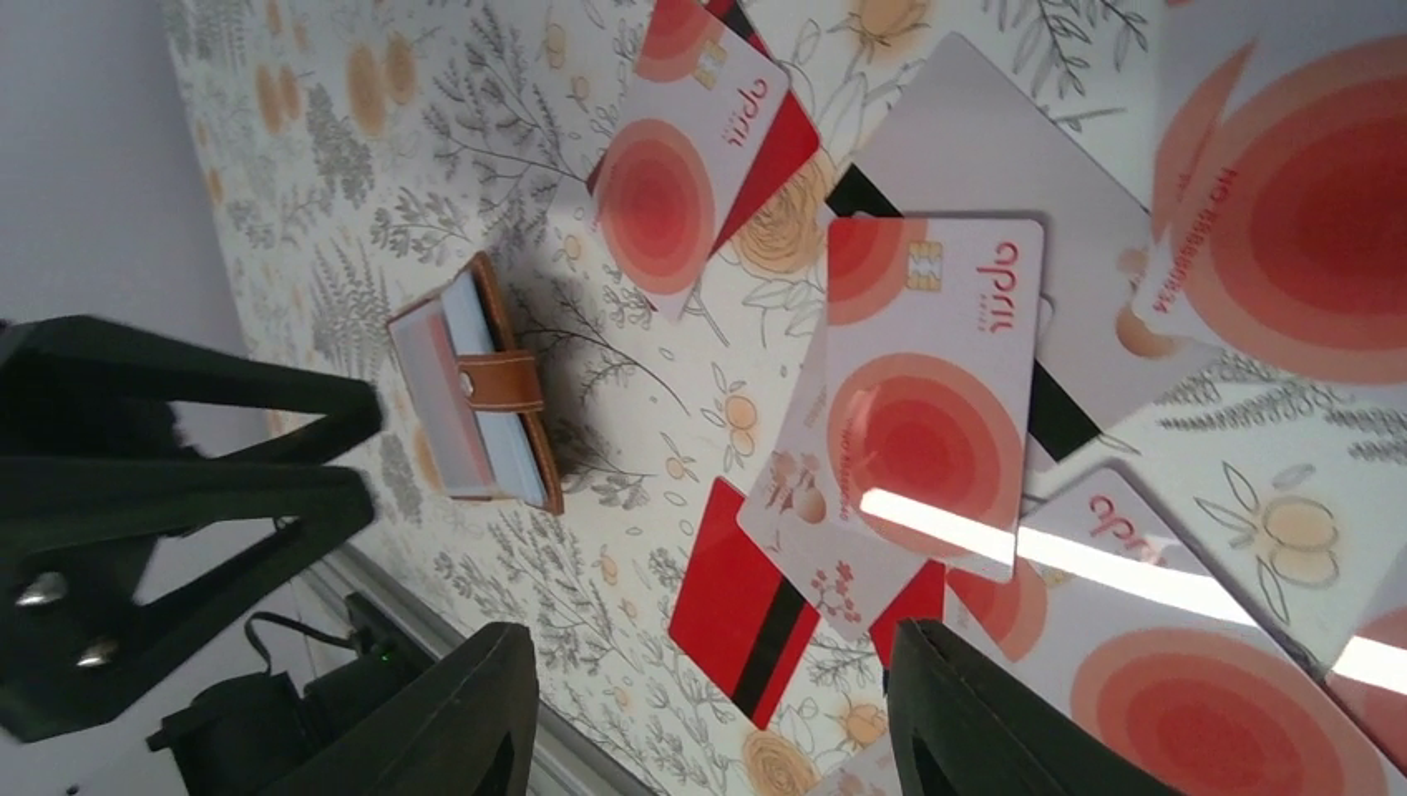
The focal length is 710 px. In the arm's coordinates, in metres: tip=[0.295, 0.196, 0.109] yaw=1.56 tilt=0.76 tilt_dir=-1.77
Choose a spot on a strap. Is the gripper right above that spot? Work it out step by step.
Strap: pixel (495, 373)
Spot straight below the gripper: (1021, 453)
Gap right in the picture ≈ -0.170 m
Gap up in the picture ≈ -0.004 m
Picture right, in the arm's axes = (cos(yaw), sin(yaw)) = (cos(1.56), sin(1.56)) = (0.011, 1.000)
Picture up, in the arm's axes = (-sin(yaw), cos(yaw)) = (-1.000, 0.011)
Move = gap right × picture right + gap up × picture up = -0.170 × (0.011, 1.000) + (-0.004) × (-1.000, 0.011) = (0.002, -0.170) m
Target = tip + move = (0.295, 0.196) + (0.002, -0.170) = (0.297, 0.026) m
Length of the move = √(0.002² + (-0.170)²) = 0.170 m
Lined up (within 0.02 m)? 0.170 ≥ 0.02, so no
